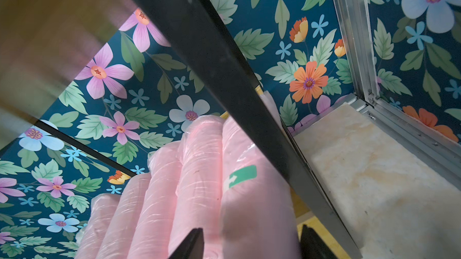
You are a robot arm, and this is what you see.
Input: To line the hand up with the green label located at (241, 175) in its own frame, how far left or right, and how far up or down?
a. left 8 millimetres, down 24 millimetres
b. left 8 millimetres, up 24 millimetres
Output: b. left 8 millimetres, up 24 millimetres
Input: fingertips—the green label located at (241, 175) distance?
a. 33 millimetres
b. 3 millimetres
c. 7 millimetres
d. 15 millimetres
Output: a. 33 millimetres
